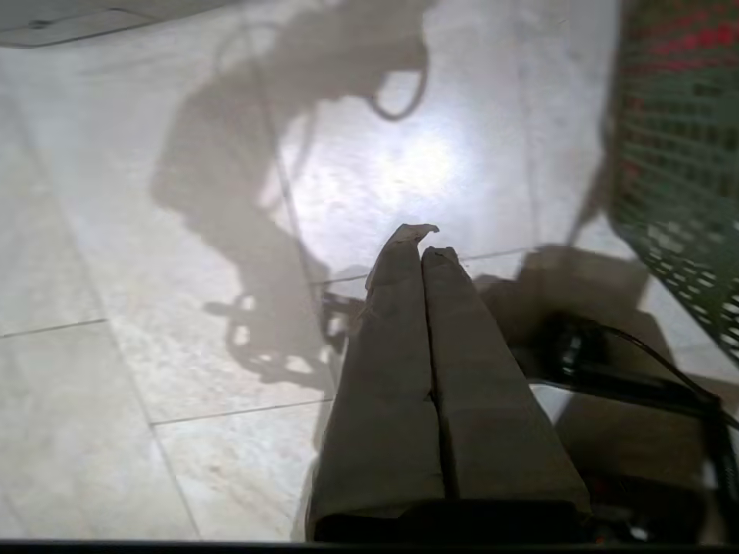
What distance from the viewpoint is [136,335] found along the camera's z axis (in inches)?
34.42

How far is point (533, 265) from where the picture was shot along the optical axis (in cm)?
76.3

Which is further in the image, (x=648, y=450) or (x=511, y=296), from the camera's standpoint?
(x=511, y=296)

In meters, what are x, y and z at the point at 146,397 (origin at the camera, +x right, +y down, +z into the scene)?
(-0.411, 0.223, 0.918)

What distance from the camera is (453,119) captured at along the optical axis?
27.62 inches

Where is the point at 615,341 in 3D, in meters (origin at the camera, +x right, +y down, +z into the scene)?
(0.394, 0.103, 0.789)

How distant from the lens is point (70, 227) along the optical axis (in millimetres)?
813

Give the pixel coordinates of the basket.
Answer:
(689,155)

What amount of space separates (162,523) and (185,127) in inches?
31.24

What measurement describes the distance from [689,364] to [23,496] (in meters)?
1.291

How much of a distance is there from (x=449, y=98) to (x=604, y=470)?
51.2 cm

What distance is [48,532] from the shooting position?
3.397 feet

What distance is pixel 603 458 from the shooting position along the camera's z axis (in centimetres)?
55.3

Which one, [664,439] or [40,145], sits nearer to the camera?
[664,439]

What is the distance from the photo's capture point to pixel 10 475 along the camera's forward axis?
1012 millimetres

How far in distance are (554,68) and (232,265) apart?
0.557 metres

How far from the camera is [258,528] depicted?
100.3cm
